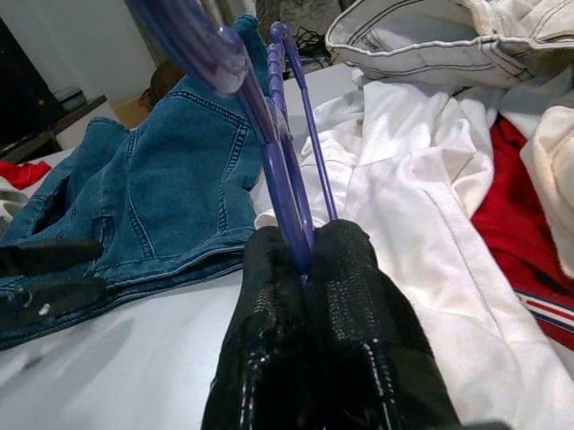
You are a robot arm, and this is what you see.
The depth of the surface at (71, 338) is 9.8 in.
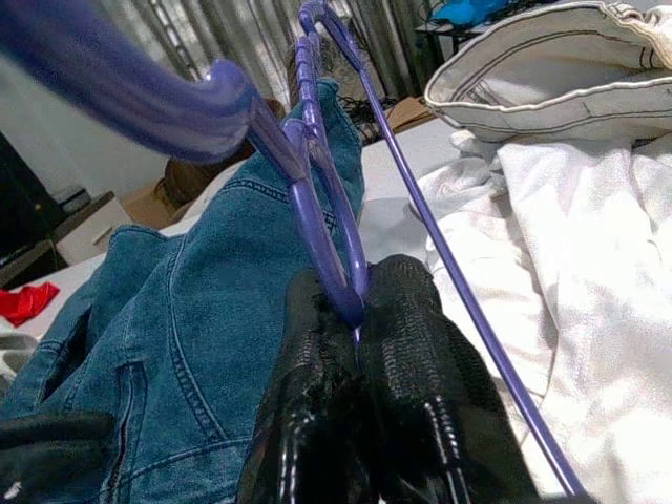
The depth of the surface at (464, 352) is 2.4 in.
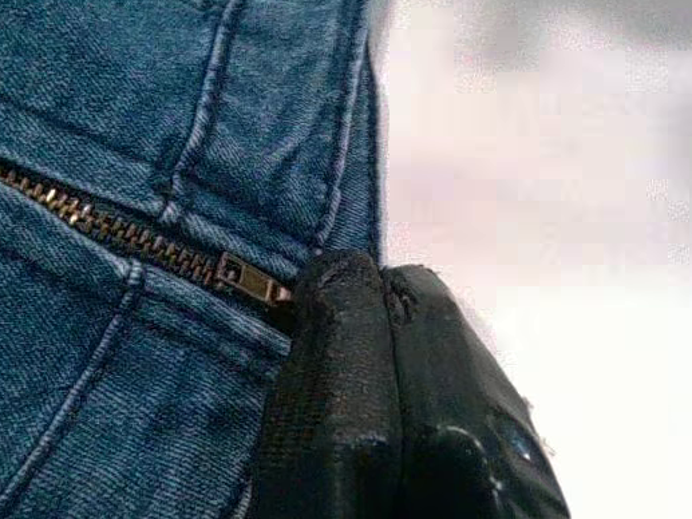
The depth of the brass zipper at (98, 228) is 3.8 in.
